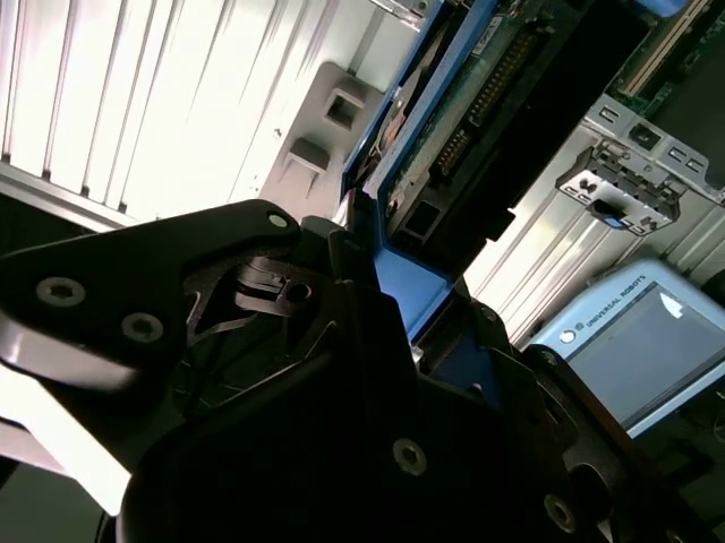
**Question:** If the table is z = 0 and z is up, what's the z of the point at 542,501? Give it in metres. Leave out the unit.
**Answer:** 0.404

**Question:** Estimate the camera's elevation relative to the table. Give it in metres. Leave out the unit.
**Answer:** 0.447

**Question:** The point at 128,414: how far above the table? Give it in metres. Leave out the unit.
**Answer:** 0.401

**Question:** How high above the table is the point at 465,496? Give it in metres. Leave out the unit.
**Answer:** 0.405

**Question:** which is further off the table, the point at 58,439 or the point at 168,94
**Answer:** point at 58,439

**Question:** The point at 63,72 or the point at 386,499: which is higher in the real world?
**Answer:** point at 386,499

